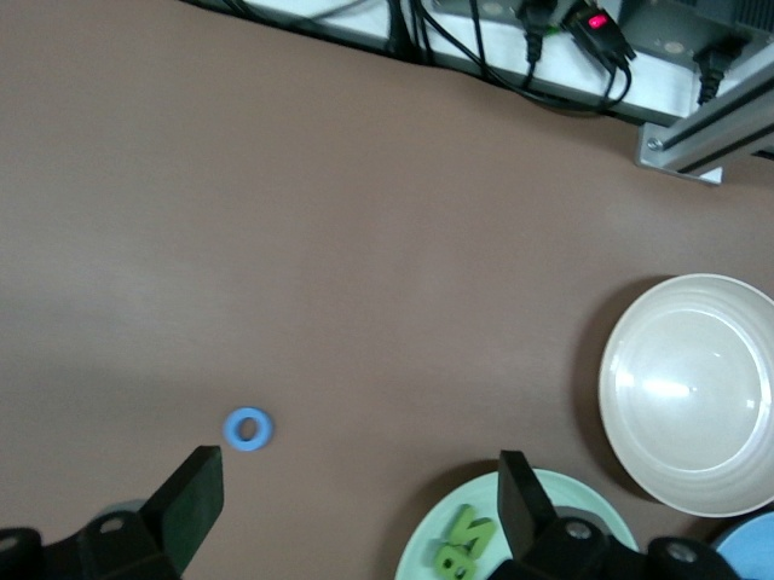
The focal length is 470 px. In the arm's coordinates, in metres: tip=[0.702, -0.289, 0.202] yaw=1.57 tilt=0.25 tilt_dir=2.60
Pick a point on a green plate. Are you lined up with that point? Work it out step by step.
Green plate: pixel (565, 492)
Spot straight below the gripper: (344, 408)
Error right in the picture ≈ 0.171 m
Error up in the picture ≈ -0.069 m
Picture right, in the arm's axes = (cos(yaw), sin(yaw)) = (cos(1.57), sin(1.57)) = (0.001, 1.000)
Picture up, in the arm's axes = (-sin(yaw), cos(yaw)) = (-1.000, 0.001)
Move = error right * picture right + error up * picture up = 0.171 * (0.001, 1.000) + (-0.069) * (-1.000, 0.001) = (0.069, 0.171) m
New position = tip + move = (0.702, -0.289) + (0.069, 0.171) = (0.771, -0.118) m
Length of the move = sqrt(0.069^2 + 0.171^2) = 0.184 m
Lined up (within 0.02 m)? 0.184 >= 0.02, so no
